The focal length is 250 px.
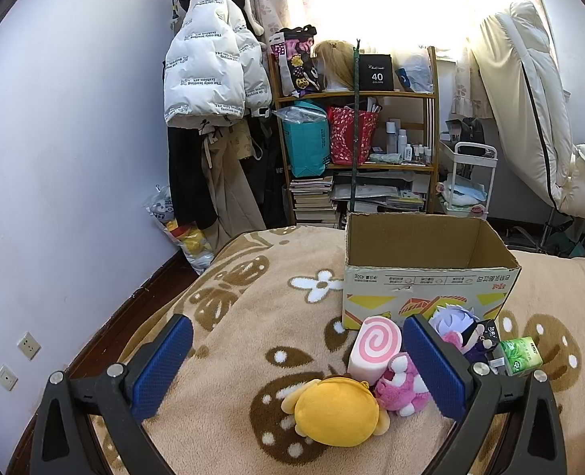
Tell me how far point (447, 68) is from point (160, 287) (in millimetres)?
1829

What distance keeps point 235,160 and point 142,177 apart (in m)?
0.46

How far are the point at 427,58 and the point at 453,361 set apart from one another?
1109 mm

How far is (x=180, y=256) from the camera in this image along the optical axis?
4.167ft

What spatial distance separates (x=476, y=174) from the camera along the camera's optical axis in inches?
37.17

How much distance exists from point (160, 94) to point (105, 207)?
62.0 cm

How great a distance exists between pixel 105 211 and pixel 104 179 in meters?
0.14

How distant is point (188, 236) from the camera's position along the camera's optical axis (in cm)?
109.6

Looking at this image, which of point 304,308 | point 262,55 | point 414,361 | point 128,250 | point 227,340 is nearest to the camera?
point 414,361

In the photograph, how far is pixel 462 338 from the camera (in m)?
0.21

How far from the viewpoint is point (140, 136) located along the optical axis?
941mm

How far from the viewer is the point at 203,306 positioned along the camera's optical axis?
412 millimetres

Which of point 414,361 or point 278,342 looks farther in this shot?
point 278,342

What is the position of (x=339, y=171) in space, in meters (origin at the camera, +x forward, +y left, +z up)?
(1.098, -0.216, 0.304)

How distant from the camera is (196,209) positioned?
1027 millimetres

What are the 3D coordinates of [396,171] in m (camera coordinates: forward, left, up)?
(1.043, -0.474, 0.307)

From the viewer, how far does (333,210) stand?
44.98 inches

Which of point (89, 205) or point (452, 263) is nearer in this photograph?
point (452, 263)

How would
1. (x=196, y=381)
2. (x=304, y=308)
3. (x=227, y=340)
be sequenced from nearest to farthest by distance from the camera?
1. (x=196, y=381)
2. (x=227, y=340)
3. (x=304, y=308)

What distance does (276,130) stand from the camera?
3.788ft

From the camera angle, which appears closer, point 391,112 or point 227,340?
point 227,340

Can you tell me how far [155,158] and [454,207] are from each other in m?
1.35

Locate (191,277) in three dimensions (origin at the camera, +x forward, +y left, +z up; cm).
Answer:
(125.9, 54.9, -21.4)
